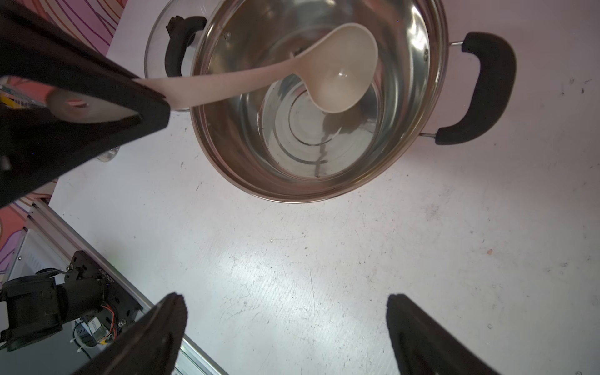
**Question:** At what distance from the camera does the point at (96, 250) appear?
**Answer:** 44.3 centimetres

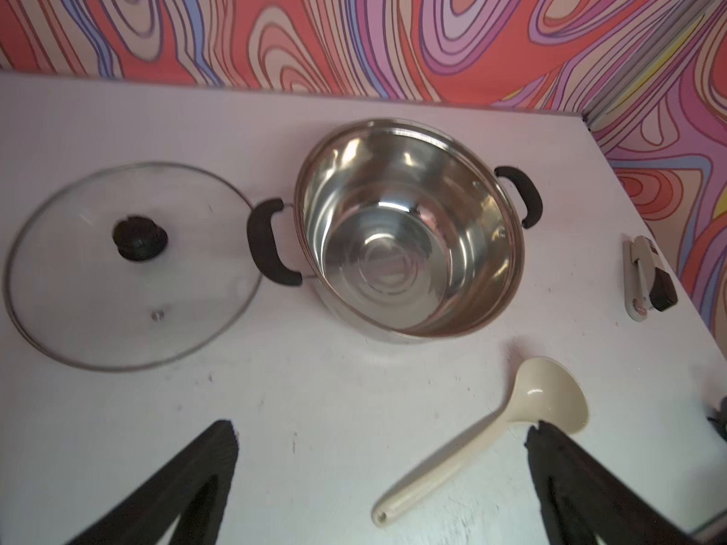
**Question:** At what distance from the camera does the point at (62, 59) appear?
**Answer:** 44.8 centimetres

